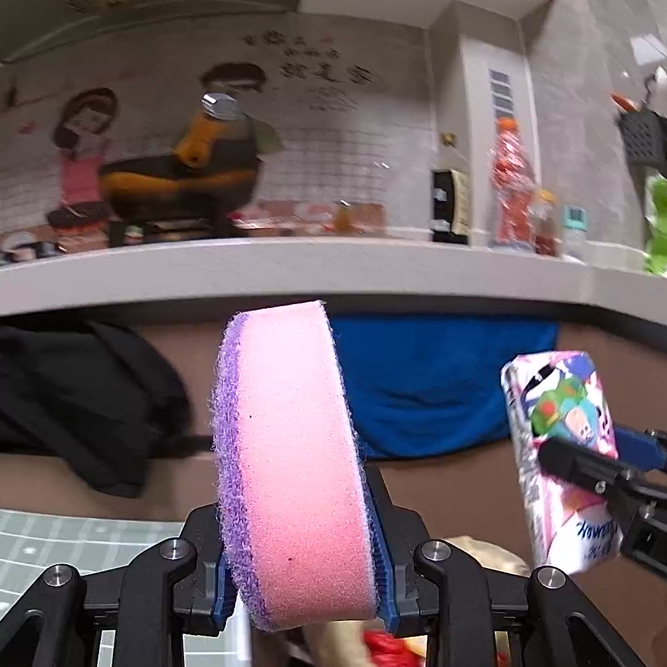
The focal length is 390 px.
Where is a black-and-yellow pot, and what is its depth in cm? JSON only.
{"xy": [179, 190], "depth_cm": 52.7}
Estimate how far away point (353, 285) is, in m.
0.378
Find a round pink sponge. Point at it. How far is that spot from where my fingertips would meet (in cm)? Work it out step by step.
Where the fingertips would meet: pixel (302, 474), depth ≈ 13.1 cm
Round pink sponge: pixel (288, 471), depth ≈ 7.4 cm
Ahead = object depth - fingertip depth = 7.4 - 13.1 = -5.7 cm
Right of the fingertips ≈ -0.3 cm
Down from the fingertips ≈ -1.6 cm
Straight-line distance = √(ahead² + right² + down²) = √((-5.7)² + (-0.3)² + (-1.6)²) = 5.9 cm
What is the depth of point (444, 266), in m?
0.380
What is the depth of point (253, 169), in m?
0.588
